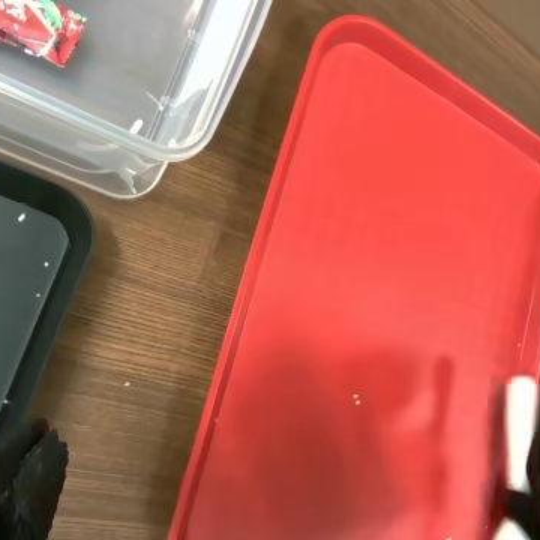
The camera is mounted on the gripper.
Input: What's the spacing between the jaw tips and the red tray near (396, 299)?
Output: 29.2 cm in a straight line.
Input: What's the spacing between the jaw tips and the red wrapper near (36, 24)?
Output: 26.0 cm in a straight line.
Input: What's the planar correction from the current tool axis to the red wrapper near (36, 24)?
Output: It's 13.3 cm left and 7.7 cm up.
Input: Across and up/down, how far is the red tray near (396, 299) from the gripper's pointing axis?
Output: Move 7.8 cm right and 11.3 cm down.
